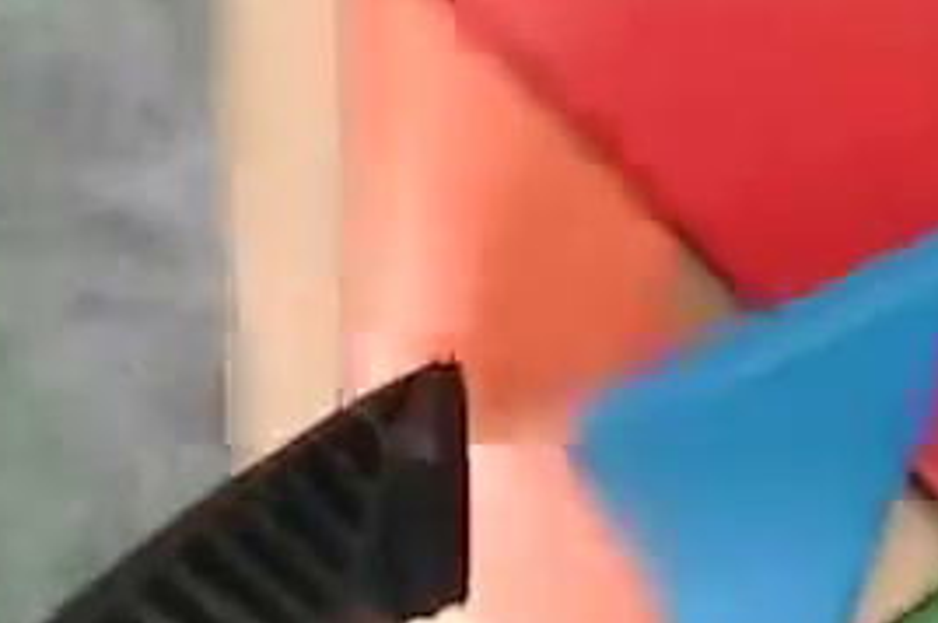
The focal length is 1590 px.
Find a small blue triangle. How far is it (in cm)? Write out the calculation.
Location: (750, 460)
Edge pixels: (599, 399), (883, 510)
Size in pixels = sqrt((883 - 599)^2 + (510 - 399)^2) = 305 px
Physical size: about 2.3 cm
Distance from the camera = focal length * physical size / size in pixels = 1590 * 2.3 / 305 = 12.0 cm
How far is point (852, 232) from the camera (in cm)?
12.2
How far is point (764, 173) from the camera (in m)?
0.12
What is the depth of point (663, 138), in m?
0.12
